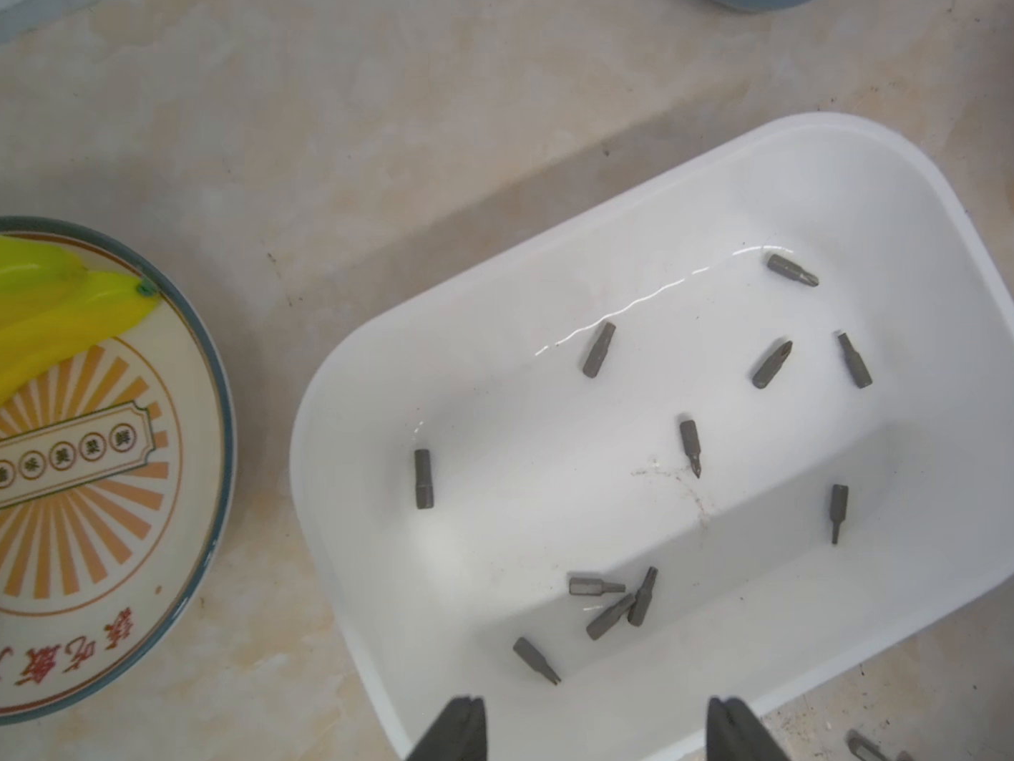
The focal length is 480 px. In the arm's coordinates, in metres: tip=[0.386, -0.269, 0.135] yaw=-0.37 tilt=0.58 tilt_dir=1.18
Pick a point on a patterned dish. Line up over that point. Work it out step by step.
Patterned dish: pixel (64, 506)
Spot straight below the gripper: (570, 582)
Gap right in the image ≈ -0.224 m
Gap up in the image ≈ 0.032 m
Image right, in the arm's axes = (cos(yaw), sin(yaw)) = (cos(-0.37), sin(-0.37)) = (0.932, -0.362)
Image up, in the arm's axes = (-sin(yaw), cos(yaw)) = (0.362, 0.932)
Move = gap right × image right + gap up × image up = -0.224 × (0.932, -0.362) + 0.032 × (0.362, 0.932) = (-0.197, 0.111) m
Goal = tip + move = (0.386, -0.269) + (-0.197, 0.111) = (0.189, -0.158) m
Distance to move = √((-0.197)² + 0.111²) = 0.226 m
Lined up already (within 0.02 m)? 0.226 ≥ 0.02, so no
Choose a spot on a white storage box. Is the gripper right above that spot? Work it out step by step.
White storage box: pixel (956, 357)
Spot straight below the gripper: (570, 582)
Gap right in the image ≈ 0.136 m
Gap up in the image ≈ 0.082 m
Image right, in the arm's axes = (cos(yaw), sin(yaw)) = (cos(-0.37), sin(-0.37)) = (0.932, -0.362)
Image up, in the arm's axes = (-sin(yaw), cos(yaw)) = (0.362, 0.932)
Move = gap right × image right + gap up × image up = 0.136 × (0.932, -0.362) + 0.082 × (0.362, 0.932) = (0.156, 0.027) m
Goal = tip + move = (0.386, -0.269) + (0.156, 0.027) = (0.542, -0.242) m
Distance to move = √(0.156² + 0.027²) = 0.158 m
Lined up (within 0.02 m)? 0.158 ≥ 0.02, so no
